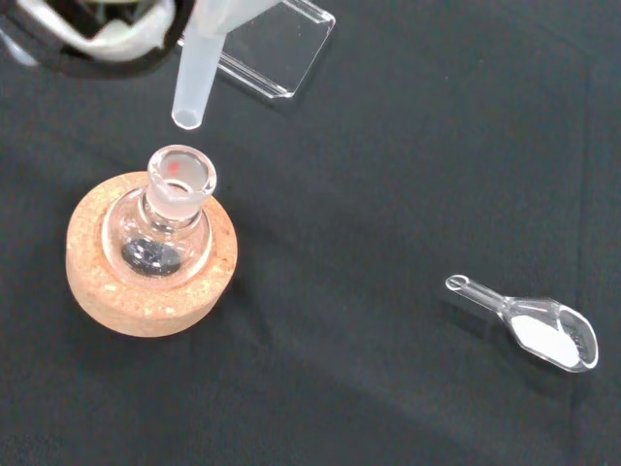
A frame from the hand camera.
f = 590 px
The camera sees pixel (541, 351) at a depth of 37.4 cm.
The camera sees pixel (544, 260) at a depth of 42.1 cm.
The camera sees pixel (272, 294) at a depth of 32.8 cm.
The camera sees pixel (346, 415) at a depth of 31.2 cm.
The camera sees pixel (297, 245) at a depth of 35.0 cm.
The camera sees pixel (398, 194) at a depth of 39.9 cm.
